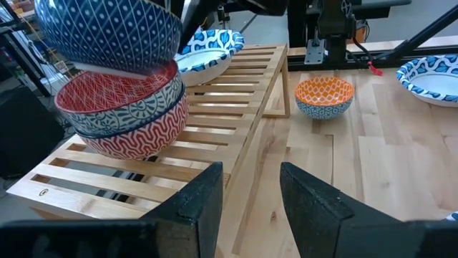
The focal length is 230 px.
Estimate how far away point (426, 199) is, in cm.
33.4
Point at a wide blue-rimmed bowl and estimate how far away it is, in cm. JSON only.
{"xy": [210, 49], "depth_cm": 44.9}
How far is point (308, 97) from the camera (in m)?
0.539
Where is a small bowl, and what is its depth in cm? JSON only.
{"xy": [110, 110], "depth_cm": 18.9}
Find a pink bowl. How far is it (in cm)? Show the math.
Pixel: (137, 144)
Edge pixels: (99, 152), (187, 118)
Size in pixels = √((187 - 99)² + (152 - 118)²) = 94 px
Real size ≈ 9.3 cm
Depth = focal length × real size / size in pixels = 230 × 9.3 / 94 = 22.8 cm
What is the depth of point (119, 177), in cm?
25.1
